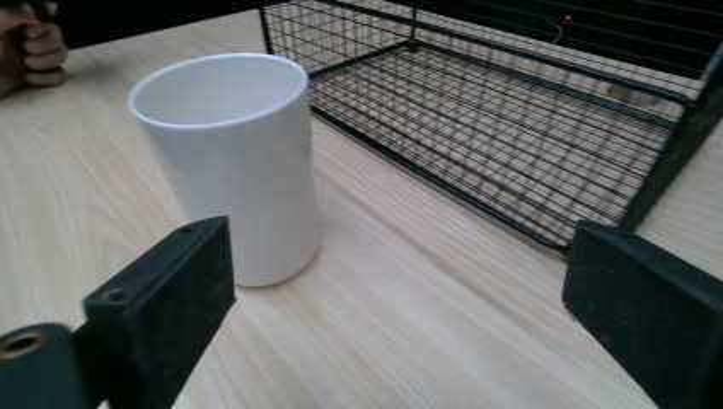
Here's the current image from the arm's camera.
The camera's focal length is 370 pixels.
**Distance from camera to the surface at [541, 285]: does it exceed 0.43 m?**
No

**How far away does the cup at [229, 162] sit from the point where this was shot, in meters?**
~0.141 m

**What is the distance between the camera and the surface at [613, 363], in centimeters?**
~16.8 cm

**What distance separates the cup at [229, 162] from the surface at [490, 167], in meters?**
~0.198 m

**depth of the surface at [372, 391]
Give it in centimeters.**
~16.0 cm

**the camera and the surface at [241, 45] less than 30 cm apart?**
No

